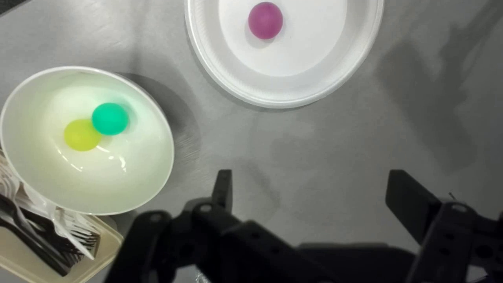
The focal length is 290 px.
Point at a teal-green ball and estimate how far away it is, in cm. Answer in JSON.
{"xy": [110, 118], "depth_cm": 33.6}
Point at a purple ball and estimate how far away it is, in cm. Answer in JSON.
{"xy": [265, 21], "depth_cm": 31.2}
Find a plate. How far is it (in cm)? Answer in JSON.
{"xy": [283, 92], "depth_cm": 36.3}
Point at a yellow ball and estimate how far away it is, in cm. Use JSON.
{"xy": [81, 135], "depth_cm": 34.2}
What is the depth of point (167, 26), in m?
0.336
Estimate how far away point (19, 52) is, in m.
0.330
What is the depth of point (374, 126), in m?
0.419
